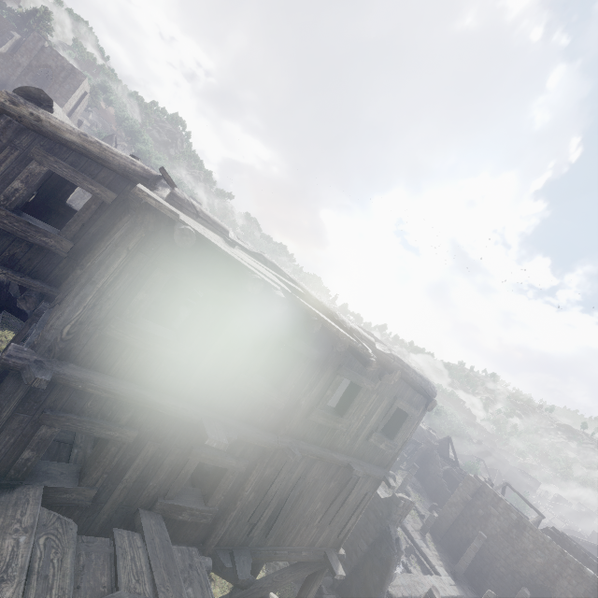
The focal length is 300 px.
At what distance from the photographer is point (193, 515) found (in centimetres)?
593

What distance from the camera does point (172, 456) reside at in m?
5.46

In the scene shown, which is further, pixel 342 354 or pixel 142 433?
pixel 342 354

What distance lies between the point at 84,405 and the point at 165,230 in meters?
2.90

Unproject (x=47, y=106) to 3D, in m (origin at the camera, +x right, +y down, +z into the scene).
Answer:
(-4.34, -3.32, 5.15)

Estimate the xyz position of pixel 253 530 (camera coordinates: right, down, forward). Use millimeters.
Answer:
(-1039, 5302, 6855)

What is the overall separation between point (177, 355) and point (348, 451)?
5.41 m

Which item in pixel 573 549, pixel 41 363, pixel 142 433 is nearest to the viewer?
pixel 41 363

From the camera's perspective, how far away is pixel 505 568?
78.0ft

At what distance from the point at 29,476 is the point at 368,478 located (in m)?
7.77

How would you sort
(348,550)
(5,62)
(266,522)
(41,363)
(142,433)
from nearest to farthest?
(41,363) < (142,433) < (266,522) < (348,550) < (5,62)

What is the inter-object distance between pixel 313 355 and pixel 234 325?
6.24ft

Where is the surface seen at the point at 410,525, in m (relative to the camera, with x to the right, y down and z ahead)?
(9.89, 20.07, 26.48)

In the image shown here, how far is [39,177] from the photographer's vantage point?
5.21m

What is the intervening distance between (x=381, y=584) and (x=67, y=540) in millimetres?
13708

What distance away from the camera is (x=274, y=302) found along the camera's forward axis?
398cm

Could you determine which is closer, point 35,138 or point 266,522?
point 35,138

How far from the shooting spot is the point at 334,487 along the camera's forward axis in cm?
801

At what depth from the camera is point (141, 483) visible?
531cm

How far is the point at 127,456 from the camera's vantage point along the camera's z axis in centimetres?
505

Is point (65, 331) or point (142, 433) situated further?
point (142, 433)

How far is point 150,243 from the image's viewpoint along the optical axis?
4.37 meters

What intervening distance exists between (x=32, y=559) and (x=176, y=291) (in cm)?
644
